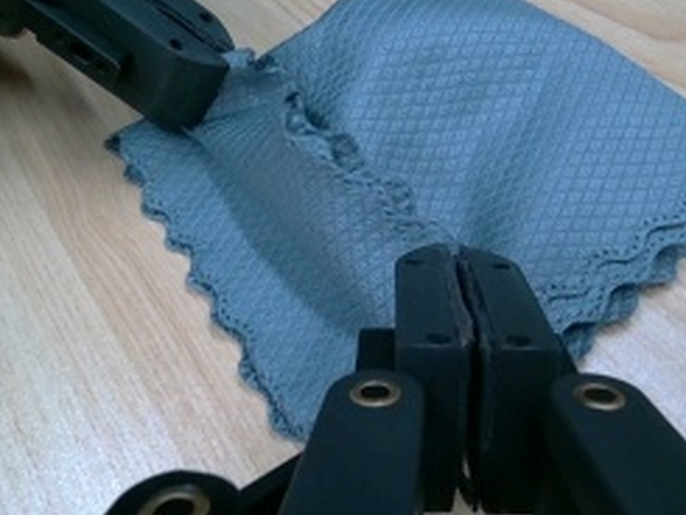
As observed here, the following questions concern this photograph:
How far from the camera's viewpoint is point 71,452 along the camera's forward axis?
0.12 meters

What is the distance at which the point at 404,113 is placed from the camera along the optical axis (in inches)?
5.37

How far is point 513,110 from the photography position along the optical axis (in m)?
0.13

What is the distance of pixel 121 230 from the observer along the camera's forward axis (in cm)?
15.3

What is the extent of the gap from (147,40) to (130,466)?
0.09 metres

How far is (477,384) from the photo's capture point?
7.7 cm

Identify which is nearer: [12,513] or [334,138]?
[12,513]

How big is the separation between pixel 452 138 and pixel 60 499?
0.10 m

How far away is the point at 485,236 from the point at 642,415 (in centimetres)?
6.1

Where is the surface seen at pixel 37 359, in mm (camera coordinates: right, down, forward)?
(-64, 22, 135)

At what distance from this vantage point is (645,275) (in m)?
0.11

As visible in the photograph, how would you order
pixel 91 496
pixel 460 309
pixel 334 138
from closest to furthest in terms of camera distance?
1. pixel 460 309
2. pixel 91 496
3. pixel 334 138

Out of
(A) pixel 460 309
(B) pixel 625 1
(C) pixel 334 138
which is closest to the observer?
(A) pixel 460 309

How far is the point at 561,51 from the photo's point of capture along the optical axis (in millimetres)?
139

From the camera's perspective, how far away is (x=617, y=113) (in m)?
0.13

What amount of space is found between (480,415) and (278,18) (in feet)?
0.53

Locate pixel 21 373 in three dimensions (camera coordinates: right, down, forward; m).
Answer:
(-0.067, 0.024, 0.133)

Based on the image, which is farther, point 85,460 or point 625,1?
point 625,1

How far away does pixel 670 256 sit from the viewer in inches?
4.60

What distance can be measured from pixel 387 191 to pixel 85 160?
3.60 inches

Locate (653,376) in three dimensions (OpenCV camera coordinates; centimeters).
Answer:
(6.0, 2.3, 11.0)

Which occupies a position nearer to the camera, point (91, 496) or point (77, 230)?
point (91, 496)

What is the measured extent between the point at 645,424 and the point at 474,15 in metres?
0.12
